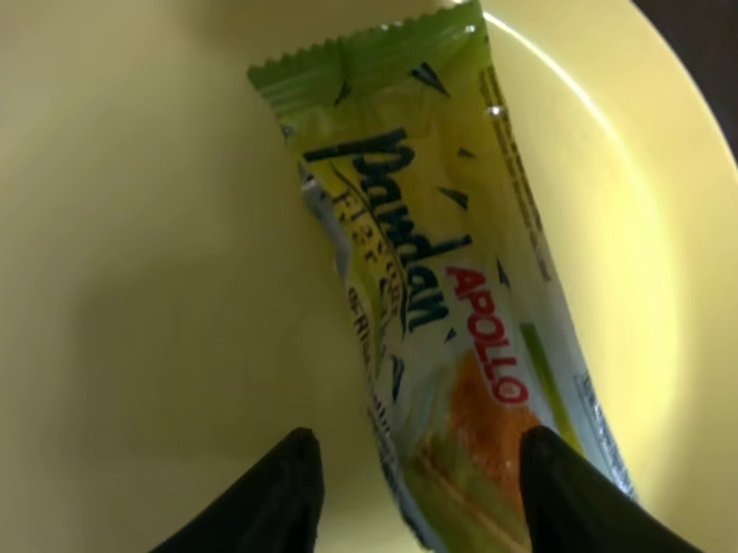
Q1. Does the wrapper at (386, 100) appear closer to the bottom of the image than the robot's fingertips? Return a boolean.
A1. False.

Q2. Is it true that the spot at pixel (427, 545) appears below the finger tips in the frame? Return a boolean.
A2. True.

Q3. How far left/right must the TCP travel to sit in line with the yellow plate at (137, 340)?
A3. I'd say 2.0 inches left.

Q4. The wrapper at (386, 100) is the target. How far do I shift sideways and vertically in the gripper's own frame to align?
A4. Move 0.2 inches left and 2.4 inches up.

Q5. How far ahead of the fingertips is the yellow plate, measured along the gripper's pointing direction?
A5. Around 0.3 inches to go.

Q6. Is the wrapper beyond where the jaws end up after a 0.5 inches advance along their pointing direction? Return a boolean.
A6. True

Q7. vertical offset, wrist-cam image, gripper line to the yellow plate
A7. That's 0.8 inches up, gripper frame.

